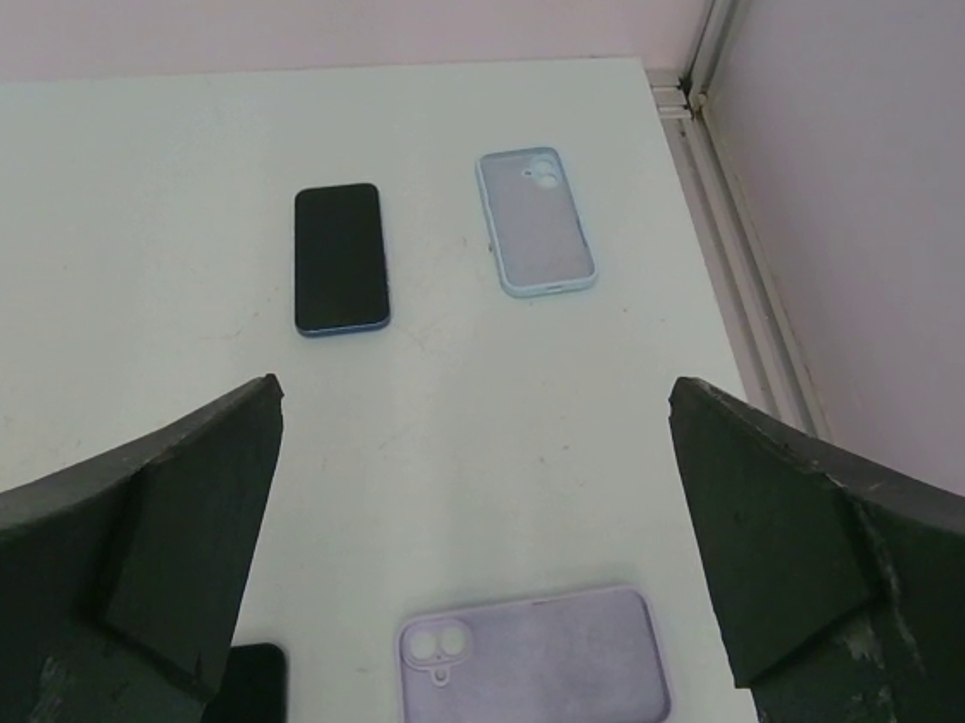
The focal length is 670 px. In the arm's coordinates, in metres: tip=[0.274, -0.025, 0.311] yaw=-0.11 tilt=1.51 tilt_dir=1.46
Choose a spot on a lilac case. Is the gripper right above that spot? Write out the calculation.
Lilac case: pixel (537, 655)
Spot straight below the gripper: (478, 635)
Gap right in the image ≈ 0.034 m
Gap up in the image ≈ -0.009 m
Image right, in the arm's axes = (cos(yaw), sin(yaw)) = (cos(-0.11), sin(-0.11)) = (0.994, -0.110)
Image up, in the arm's axes = (-sin(yaw), cos(yaw)) = (0.110, 0.994)
Move = gap right × image right + gap up × image up = 0.034 × (0.994, -0.110) + (-0.009) × (0.110, 0.994) = (0.033, -0.013) m
Goal = tip + move = (0.274, -0.025) + (0.033, -0.013) = (0.307, -0.038) m
Length of the move = √(0.033² + (-0.013)²) = 0.035 m
Lined up (within 0.02 m)? 0.035 ≥ 0.02, so no
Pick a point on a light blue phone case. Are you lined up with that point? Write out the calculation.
Light blue phone case: pixel (537, 225)
Spot straight below the gripper: (478, 635)
Gap right in the image ≈ 0.047 m
Gap up in the image ≈ 0.310 m
Image right, in the arm's axes = (cos(yaw), sin(yaw)) = (cos(-0.11), sin(-0.11)) = (0.994, -0.110)
Image up, in the arm's axes = (-sin(yaw), cos(yaw)) = (0.110, 0.994)
Move = gap right × image right + gap up × image up = 0.047 × (0.994, -0.110) + 0.310 × (0.110, 0.994) = (0.081, 0.303) m
Goal = tip + move = (0.274, -0.025) + (0.081, 0.303) = (0.355, 0.278) m
Length of the move = √(0.081² + 0.303²) = 0.314 m
Lined up (within 0.02 m)? 0.314 ≥ 0.02, so no
